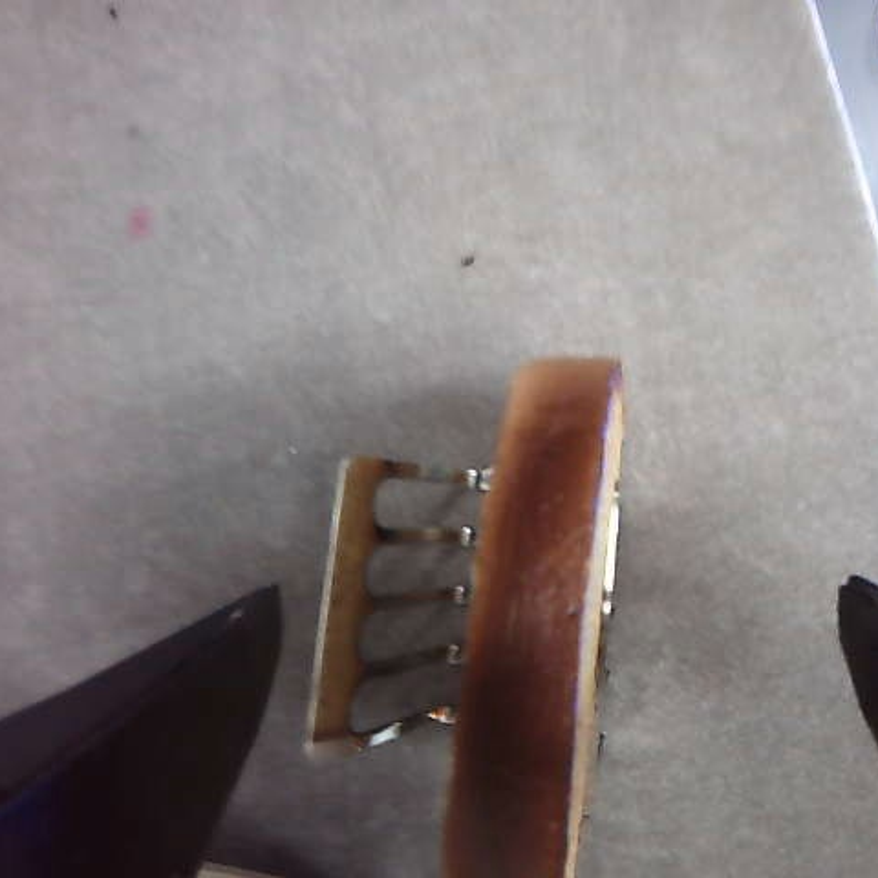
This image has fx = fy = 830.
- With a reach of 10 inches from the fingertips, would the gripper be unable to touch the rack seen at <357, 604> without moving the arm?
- nope
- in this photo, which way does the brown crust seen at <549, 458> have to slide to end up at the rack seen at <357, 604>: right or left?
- left
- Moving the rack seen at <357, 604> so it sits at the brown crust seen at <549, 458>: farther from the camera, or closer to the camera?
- closer
